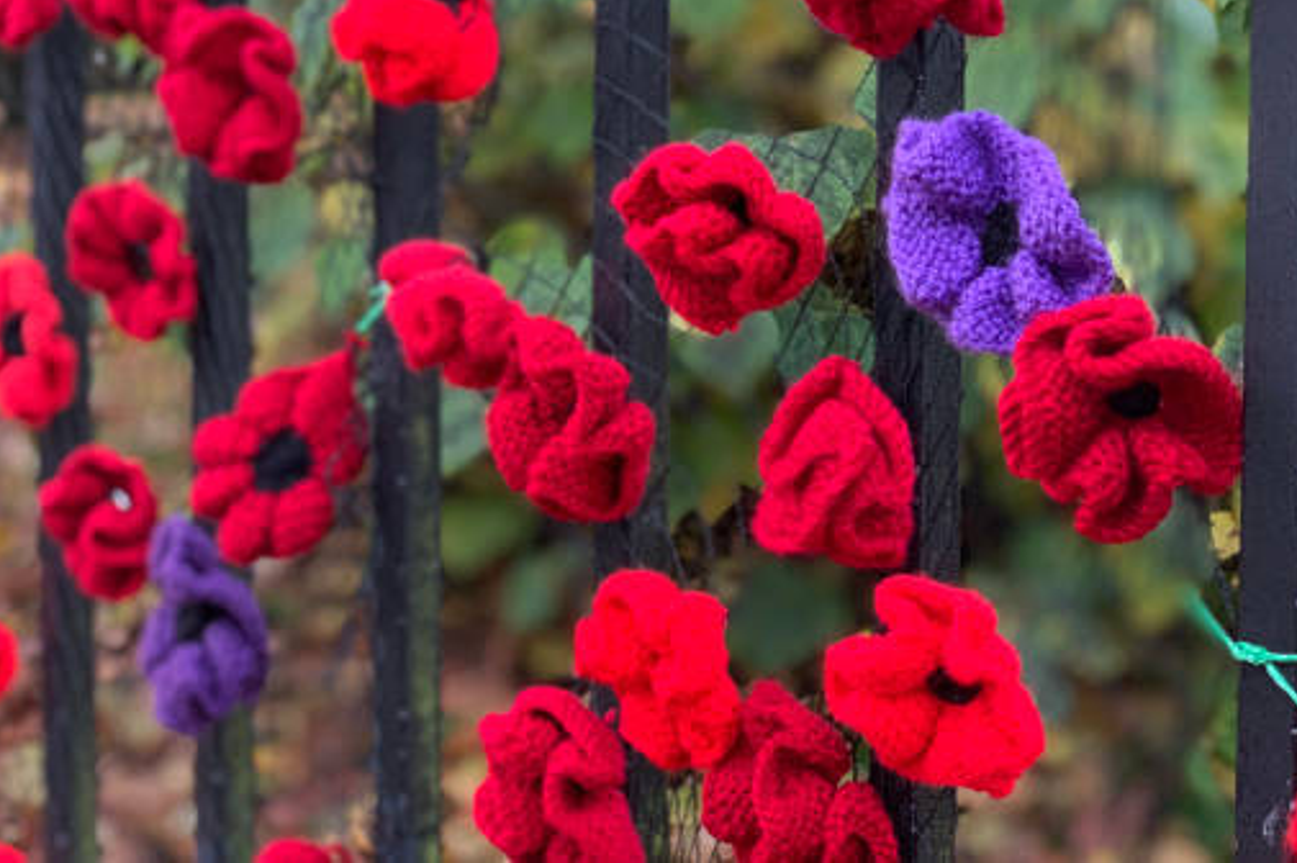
(1) Does the camera see the knitted red poppy at (x=1118, y=417) at a greater distance than the spot at pixel (x=396, y=60)?
A. No
B. Yes
Solution: A. No
(2) Which one is deeper in the image, the green twist tie at (x=1275, y=674) or the spot at pixel (x=859, y=214)?
A. the spot at pixel (x=859, y=214)
B. the green twist tie at (x=1275, y=674)
Solution: A. the spot at pixel (x=859, y=214)
(3) From where this photo was taken, how far away is the knitted purple poppy at (x=987, y=229)?
A. 38.4 cm
B. 82.2 cm
Solution: B. 82.2 cm
(4) Based on this photo, what's the distance between the green twist tie at (x=1275, y=674) and the knitted red poppy at (x=1118, y=417)?
A. 19.7 cm
B. 9.6 cm
C. 40.2 cm
Solution: B. 9.6 cm
(5) Say whether the spot at pixel (x=1044, y=342) sits closer to the lens than the spot at pixel (x=473, y=353) does.
A. No
B. Yes
Solution: B. Yes
